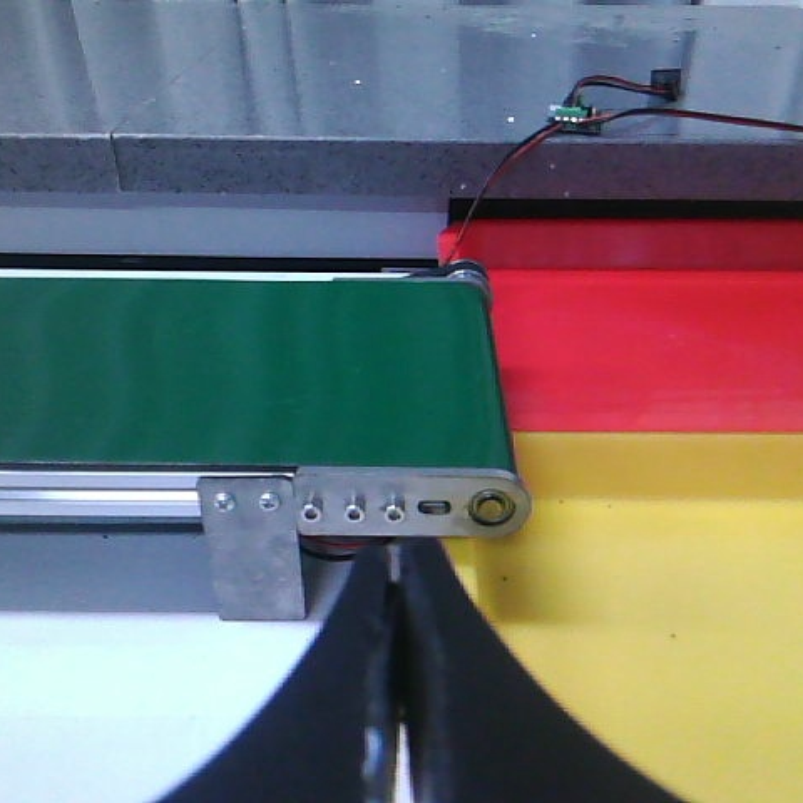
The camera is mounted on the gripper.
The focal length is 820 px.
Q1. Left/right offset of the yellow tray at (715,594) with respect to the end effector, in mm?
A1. 122 mm to the right

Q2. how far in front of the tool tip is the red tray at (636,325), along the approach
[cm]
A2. approximately 40 cm

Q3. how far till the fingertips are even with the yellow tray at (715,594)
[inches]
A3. approximately 7 in

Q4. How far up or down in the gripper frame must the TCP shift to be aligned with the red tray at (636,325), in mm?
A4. 76 mm down

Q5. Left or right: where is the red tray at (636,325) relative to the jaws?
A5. right

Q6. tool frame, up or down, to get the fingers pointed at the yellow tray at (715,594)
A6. down

